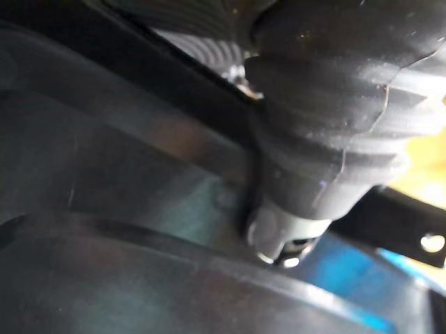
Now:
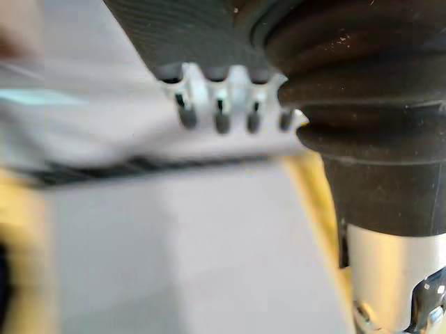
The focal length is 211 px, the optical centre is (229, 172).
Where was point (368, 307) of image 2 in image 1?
moved
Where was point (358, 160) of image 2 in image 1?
on the gripper
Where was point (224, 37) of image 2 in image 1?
moved
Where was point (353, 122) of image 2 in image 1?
on the gripper
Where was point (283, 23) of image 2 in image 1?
on the gripper
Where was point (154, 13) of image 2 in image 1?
moved
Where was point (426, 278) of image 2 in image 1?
on the gripper
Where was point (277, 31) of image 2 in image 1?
on the gripper
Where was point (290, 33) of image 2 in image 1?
on the gripper
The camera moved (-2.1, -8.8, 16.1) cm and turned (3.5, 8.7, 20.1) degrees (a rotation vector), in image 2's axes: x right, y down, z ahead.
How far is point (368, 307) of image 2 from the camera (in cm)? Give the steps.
Same point in image 1: it moved, so can't triangulate
Estimated depth ≈ 9.0 cm
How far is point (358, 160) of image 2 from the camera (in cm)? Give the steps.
Same point in image 1: it moves with the camera, so can't triangulate
Estimated depth ≈ 6.3 cm
